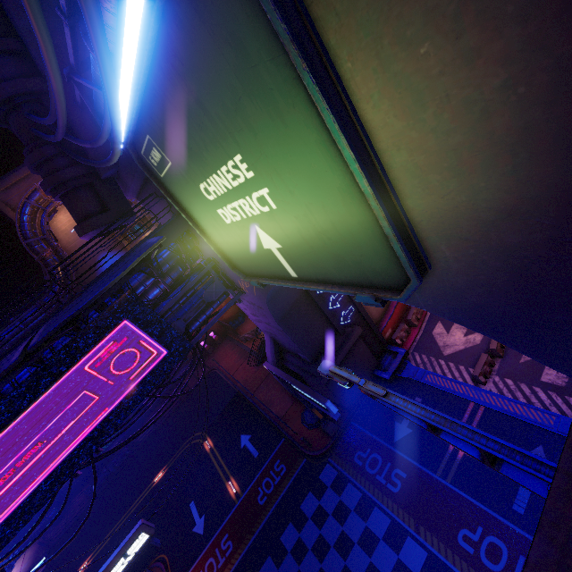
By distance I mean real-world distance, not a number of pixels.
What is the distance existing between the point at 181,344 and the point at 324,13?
1297 cm

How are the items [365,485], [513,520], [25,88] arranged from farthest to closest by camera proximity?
1. [365,485]
2. [513,520]
3. [25,88]

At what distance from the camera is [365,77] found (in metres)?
3.49

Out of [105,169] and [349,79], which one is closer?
[349,79]

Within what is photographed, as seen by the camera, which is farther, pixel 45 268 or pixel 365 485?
pixel 45 268

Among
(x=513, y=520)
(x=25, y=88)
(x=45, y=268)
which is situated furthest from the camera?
(x=45, y=268)

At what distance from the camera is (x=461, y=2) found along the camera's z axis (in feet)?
8.27

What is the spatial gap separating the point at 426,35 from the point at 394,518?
692 inches

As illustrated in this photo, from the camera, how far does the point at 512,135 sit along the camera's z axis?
2975 millimetres

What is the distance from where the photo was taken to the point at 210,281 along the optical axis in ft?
49.9

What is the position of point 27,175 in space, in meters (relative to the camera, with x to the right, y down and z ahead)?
(-30.62, -13.06, 33.84)

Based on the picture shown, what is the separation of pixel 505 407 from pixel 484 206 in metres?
15.0

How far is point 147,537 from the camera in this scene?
1255 centimetres

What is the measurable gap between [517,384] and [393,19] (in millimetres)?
17560

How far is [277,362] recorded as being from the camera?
19969 millimetres

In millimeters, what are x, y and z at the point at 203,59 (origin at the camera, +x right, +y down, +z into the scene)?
(-1188, -3255, 4109)

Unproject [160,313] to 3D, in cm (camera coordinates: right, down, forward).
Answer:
(-577, 125, 1314)

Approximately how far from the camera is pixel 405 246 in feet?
13.6

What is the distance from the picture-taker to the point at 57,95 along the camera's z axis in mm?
5797

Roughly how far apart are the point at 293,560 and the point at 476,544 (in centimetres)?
879

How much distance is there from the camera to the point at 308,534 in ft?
49.7

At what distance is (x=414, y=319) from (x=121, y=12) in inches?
839

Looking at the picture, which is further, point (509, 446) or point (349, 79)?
point (349, 79)
